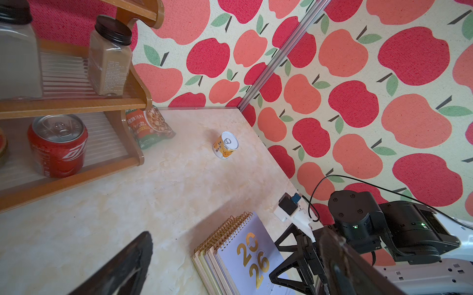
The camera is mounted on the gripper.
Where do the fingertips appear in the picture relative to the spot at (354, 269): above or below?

above

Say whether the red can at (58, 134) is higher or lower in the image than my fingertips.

higher

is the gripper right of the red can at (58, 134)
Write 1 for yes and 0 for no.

1

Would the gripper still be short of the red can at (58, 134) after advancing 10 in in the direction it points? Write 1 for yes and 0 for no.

0

